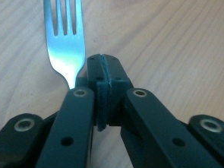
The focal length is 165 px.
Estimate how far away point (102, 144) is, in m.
0.11
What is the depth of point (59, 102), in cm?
10.3
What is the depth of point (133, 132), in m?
0.07
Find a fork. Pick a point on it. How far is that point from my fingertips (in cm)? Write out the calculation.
Where the fingertips would meet: at (96, 77), depth ≈ 10.8 cm
Fork: at (65, 42), depth ≈ 10.5 cm
Forward = object depth - fingertip depth = 10.5 - 10.8 = -0.3 cm
Right of the fingertips ≈ -2.1 cm
Down from the fingertips ≈ -2.2 cm
Straight-line distance = √(forward² + right² + down²) = √((-0.3)² + (-2.1)² + (-2.2)²) = 3.1 cm
